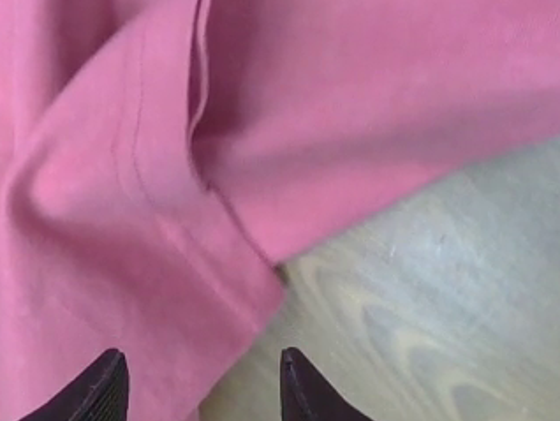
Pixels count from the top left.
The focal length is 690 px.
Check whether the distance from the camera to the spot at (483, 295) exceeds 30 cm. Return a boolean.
False
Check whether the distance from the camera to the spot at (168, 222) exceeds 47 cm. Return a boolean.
False
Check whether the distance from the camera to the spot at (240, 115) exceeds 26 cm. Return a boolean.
False
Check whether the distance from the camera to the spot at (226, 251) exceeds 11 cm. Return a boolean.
True
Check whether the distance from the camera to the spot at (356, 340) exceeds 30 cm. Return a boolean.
False
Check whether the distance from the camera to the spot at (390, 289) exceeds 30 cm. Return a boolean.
False
